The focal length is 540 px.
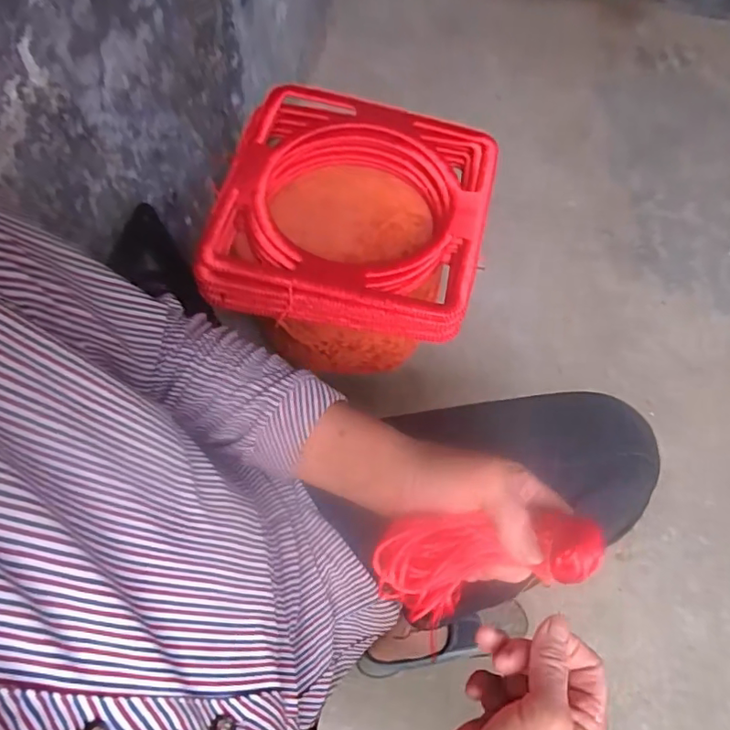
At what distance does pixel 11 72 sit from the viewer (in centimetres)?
54.2

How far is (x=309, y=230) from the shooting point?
30.57 inches

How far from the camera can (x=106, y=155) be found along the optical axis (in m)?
0.674

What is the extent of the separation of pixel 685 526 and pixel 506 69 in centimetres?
116.5

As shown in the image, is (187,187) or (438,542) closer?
(438,542)

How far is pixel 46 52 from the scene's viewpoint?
0.581m

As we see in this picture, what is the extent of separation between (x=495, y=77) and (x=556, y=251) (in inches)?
22.69

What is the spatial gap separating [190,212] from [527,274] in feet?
1.999

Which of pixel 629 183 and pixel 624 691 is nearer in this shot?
pixel 624 691

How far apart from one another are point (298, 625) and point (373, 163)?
2.127ft

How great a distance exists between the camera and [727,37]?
1421 millimetres

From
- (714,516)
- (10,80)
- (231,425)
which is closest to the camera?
(231,425)

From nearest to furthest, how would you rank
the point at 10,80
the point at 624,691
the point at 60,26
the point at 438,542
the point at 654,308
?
the point at 438,542 → the point at 10,80 → the point at 60,26 → the point at 624,691 → the point at 654,308

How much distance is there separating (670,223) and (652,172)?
14.5 centimetres

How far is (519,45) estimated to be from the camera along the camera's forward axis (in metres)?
1.413

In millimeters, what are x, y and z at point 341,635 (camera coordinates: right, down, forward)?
(-16, 220, 421)

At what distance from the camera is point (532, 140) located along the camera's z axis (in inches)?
48.62

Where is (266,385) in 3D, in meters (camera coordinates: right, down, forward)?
(-0.064, 0.017, 0.384)

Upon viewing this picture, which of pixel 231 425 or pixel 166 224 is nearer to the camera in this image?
pixel 231 425

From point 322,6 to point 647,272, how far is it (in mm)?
994

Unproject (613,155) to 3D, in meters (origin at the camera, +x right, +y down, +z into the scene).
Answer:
(0.570, -0.463, 1.219)

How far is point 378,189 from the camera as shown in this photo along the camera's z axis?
2.673ft

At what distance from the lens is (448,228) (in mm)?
699
